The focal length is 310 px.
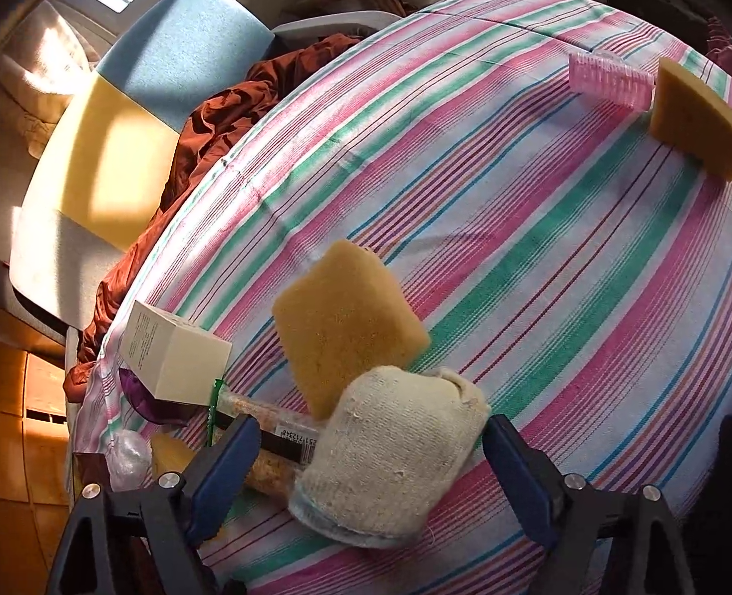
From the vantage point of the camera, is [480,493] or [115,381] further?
[115,381]

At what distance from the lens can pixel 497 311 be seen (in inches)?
5.19

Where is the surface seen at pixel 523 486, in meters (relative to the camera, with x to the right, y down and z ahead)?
(0.046, 0.054, 0.069)

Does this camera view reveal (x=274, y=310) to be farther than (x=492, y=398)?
Yes

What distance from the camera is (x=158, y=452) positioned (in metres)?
0.152

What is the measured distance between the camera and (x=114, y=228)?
2.174 ft

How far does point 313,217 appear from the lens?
0.209 m

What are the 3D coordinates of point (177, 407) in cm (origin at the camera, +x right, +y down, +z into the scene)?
(-14.7, 8.2, 19.6)

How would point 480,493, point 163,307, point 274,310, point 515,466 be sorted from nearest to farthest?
point 515,466 → point 480,493 → point 274,310 → point 163,307

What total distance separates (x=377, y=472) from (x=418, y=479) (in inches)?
0.55

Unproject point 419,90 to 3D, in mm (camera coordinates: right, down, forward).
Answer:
(43, -175, 213)

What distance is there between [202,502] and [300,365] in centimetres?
7.4

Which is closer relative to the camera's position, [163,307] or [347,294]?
[347,294]

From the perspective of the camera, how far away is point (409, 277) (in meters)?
0.160

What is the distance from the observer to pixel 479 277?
0.142 m

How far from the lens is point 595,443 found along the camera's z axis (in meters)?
0.090

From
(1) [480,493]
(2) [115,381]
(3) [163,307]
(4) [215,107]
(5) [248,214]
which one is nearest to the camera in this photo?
(1) [480,493]

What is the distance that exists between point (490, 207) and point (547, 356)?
84 millimetres

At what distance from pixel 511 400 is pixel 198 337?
18.5 centimetres

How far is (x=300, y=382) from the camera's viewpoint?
0.412ft

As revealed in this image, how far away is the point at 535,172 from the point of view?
0.478 feet

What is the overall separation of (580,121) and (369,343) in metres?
0.197

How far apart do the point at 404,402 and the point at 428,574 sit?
0.097 m
